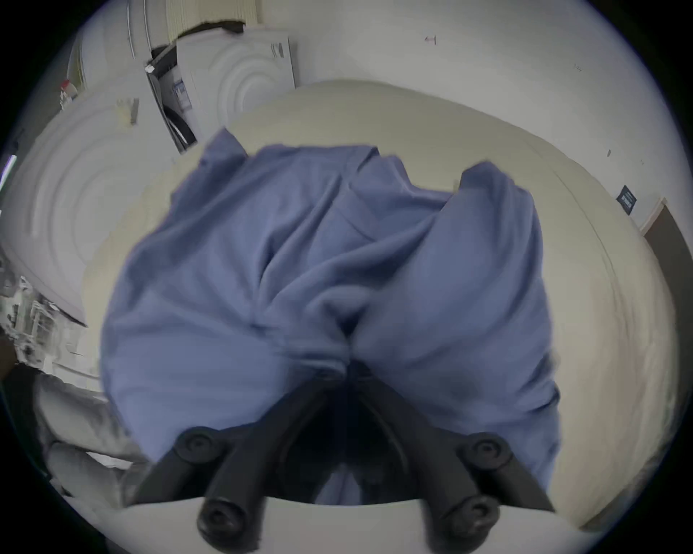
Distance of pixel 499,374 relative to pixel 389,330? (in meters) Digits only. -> 0.092
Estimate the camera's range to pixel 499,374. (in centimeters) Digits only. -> 11.0
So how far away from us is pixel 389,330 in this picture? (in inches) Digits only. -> 4.9
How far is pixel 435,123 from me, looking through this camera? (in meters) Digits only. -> 0.330
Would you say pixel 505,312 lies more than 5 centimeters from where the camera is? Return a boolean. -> True
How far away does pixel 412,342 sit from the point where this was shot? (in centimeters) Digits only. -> 12.3
